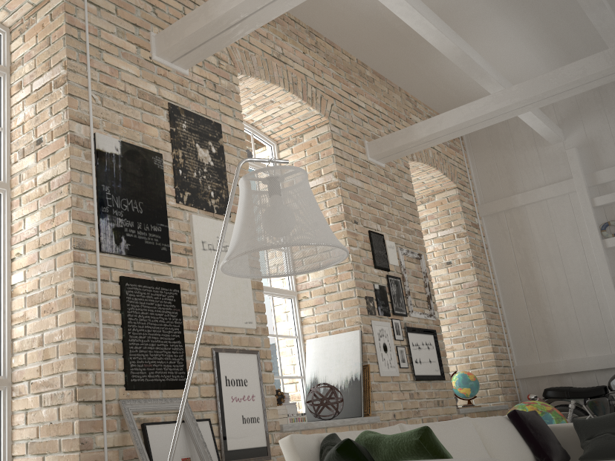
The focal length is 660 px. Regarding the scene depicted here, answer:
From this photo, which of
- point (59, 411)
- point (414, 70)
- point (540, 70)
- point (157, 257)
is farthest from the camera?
point (540, 70)

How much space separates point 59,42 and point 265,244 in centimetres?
272

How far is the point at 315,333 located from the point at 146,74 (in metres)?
3.06

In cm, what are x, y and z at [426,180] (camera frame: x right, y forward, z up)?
(156, 923, 67)

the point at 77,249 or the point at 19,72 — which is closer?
the point at 77,249

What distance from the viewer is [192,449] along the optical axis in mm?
3945

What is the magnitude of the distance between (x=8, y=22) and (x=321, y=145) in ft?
10.9

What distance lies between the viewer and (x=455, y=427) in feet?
13.5

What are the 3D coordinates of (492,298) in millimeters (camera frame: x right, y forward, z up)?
(2415, 9314, -906)

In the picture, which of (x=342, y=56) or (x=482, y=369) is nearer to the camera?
(x=342, y=56)

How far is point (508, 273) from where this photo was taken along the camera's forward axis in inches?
376

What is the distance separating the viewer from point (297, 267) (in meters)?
2.53

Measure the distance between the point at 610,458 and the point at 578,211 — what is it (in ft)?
16.9

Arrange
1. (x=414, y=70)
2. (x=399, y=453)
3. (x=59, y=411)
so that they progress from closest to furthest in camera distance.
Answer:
(x=399, y=453) → (x=59, y=411) → (x=414, y=70)

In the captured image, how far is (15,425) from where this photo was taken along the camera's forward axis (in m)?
3.69

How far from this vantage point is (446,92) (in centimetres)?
901

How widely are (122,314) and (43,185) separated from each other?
3.11 feet

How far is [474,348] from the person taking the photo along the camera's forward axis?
8.90m

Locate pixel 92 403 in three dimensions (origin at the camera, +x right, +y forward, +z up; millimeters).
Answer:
(-1172, 3502, -953)

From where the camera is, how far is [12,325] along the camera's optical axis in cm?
387

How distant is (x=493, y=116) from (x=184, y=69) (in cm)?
322

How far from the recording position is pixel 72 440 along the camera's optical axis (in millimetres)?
3388
